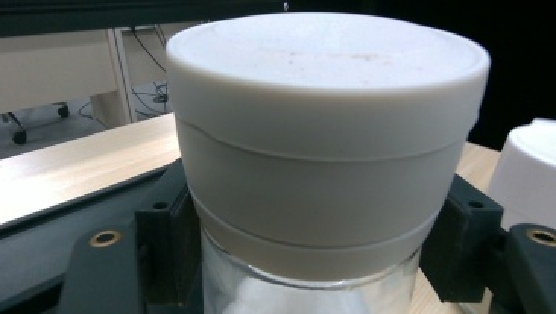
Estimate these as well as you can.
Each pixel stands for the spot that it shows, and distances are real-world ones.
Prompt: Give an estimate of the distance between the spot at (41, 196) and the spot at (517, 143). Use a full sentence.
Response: The Euclidean distance from the spot at (41, 196) to the spot at (517, 143) measures 436 millimeters.

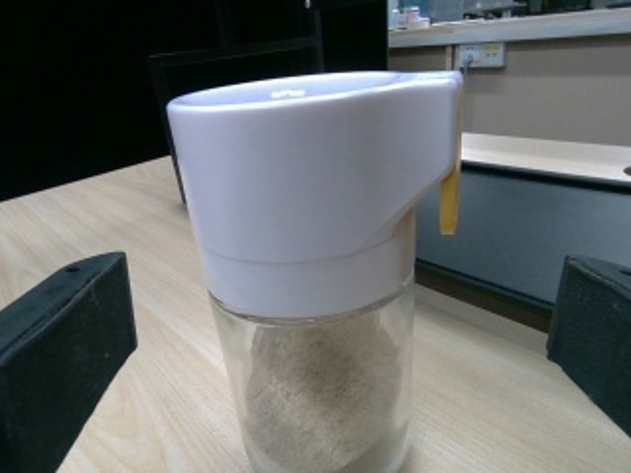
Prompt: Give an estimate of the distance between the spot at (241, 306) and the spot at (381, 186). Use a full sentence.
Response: The Euclidean distance from the spot at (241, 306) to the spot at (381, 186) measures 45 millimeters.

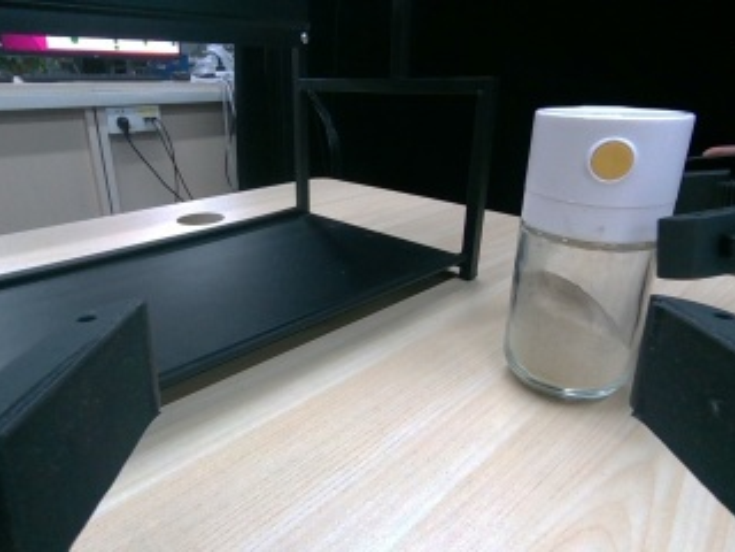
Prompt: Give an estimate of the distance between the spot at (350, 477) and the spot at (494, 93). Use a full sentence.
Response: The Euclidean distance from the spot at (350, 477) to the spot at (494, 93) measures 239 millimeters.

